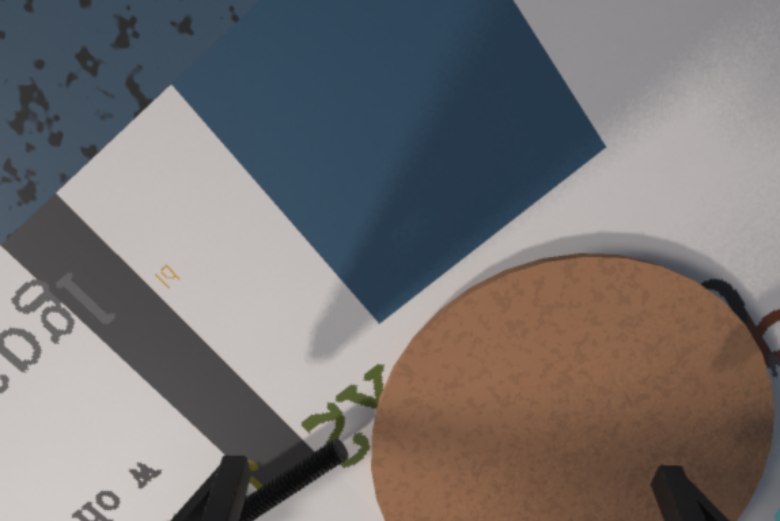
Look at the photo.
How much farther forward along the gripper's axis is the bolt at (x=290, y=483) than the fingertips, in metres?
0.006

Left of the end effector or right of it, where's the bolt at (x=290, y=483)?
left

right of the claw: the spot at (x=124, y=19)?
No

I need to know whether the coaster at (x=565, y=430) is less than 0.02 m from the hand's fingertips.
No

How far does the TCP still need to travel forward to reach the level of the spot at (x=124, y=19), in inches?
1.7

